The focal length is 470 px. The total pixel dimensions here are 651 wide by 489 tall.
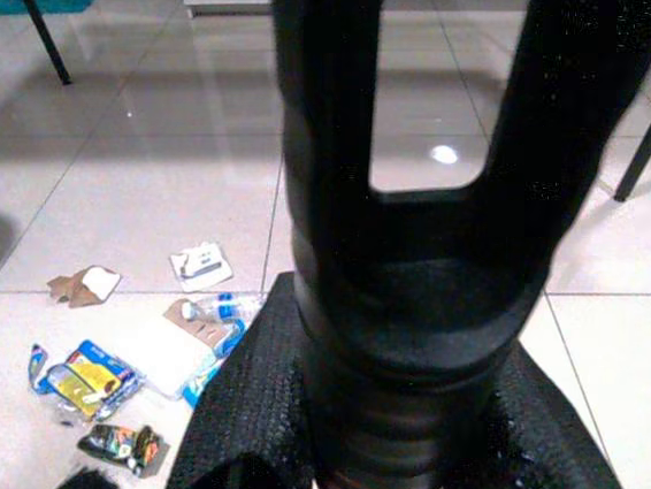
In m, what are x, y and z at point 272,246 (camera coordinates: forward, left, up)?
(0.942, 0.107, -0.005)

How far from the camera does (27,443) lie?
27.26 inches

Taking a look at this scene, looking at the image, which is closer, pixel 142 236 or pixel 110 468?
pixel 110 468

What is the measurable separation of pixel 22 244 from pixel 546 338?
1.04 meters

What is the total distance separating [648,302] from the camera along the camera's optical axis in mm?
821

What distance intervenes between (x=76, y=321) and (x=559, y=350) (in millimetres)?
839

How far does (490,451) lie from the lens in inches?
2.42

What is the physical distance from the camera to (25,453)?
26.83 inches

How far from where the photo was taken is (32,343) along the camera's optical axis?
2.671ft

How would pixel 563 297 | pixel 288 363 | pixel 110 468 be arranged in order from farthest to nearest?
1. pixel 563 297
2. pixel 110 468
3. pixel 288 363

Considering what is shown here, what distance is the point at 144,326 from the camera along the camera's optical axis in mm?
817

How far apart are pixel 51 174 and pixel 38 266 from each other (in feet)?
1.01

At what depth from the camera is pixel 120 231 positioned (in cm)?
99.3

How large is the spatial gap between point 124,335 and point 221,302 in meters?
0.17

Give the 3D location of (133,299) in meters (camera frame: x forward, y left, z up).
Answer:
(0.866, 0.351, -0.102)

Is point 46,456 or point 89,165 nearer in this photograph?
point 46,456

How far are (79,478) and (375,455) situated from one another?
734 mm

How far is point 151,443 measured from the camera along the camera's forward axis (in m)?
0.66

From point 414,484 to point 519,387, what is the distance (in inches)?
0.84

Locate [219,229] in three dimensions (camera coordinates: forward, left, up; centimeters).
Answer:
(98.3, 22.2, 3.1)

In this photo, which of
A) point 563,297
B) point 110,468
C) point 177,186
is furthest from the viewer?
point 177,186

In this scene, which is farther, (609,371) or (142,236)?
(142,236)

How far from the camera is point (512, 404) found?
62 mm
